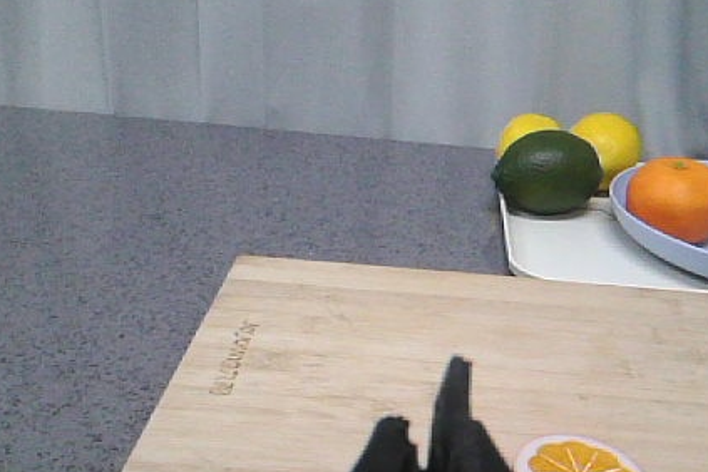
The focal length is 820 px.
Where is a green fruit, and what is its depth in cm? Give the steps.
Position in the image: (549, 173)
Edges: (492, 173), (601, 173)
Span in the image = 601 − 492 = 109 px
Real span ≈ 8.6 cm
Depth = focal length × real span / span in the image = 820 × 8.6 / 109 = 64.7 cm
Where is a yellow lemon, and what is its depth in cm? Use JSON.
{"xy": [613, 134], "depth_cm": 70.7}
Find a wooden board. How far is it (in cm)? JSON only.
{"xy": [308, 348], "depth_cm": 43.7}
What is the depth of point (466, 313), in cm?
48.4
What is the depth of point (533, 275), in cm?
54.3
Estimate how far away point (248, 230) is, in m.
0.608
